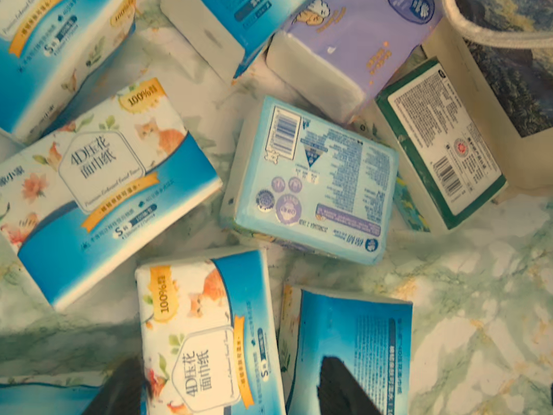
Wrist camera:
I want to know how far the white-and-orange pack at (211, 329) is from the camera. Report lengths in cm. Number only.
23.5
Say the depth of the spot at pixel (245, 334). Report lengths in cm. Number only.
24.6
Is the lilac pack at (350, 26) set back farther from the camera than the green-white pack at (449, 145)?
No.
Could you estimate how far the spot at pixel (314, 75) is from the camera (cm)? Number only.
31.0
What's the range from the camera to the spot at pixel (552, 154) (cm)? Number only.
39.0
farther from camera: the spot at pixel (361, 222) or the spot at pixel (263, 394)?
spot at pixel (361, 222)
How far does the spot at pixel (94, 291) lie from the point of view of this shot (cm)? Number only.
26.3
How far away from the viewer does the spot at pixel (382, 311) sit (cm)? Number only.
29.7
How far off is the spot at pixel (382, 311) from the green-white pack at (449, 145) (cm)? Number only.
16.6
